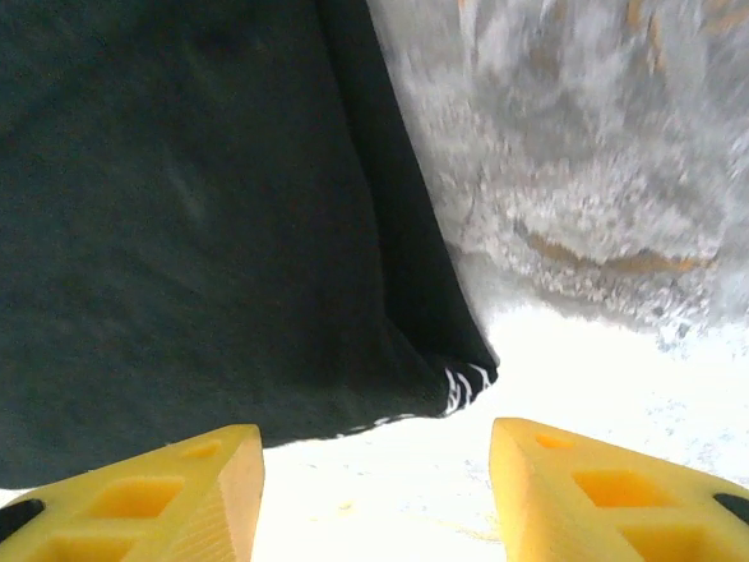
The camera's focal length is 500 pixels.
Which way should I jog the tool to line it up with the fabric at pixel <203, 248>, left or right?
left
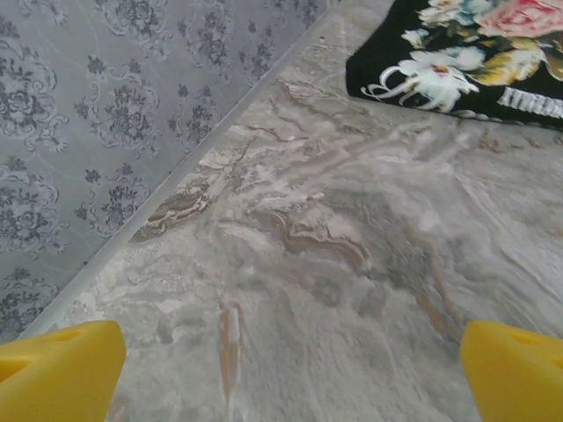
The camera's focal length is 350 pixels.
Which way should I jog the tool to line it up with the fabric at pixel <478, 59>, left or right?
right
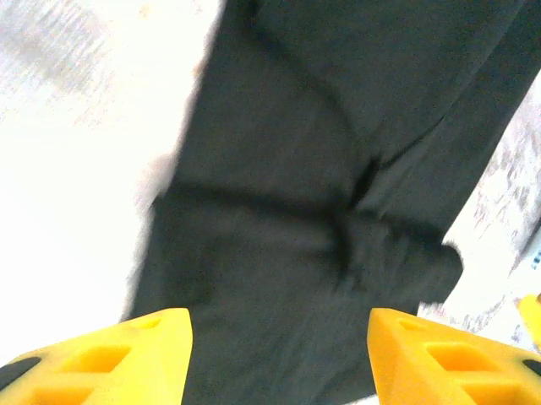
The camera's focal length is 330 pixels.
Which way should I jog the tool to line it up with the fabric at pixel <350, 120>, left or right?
right
